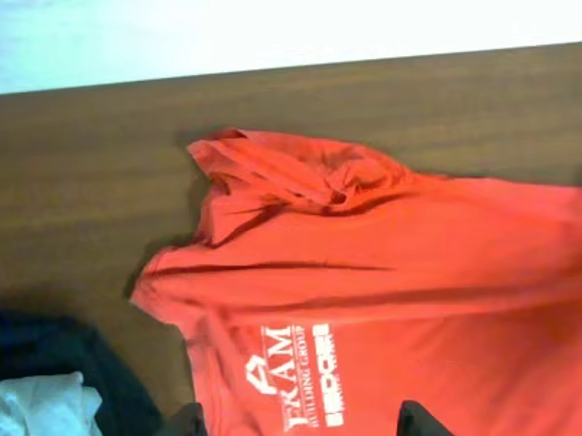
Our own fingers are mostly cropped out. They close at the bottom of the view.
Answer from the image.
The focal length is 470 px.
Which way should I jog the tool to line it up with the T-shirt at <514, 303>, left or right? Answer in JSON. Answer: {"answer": "right"}
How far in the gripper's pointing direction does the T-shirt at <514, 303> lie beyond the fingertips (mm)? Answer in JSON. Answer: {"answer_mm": 349}
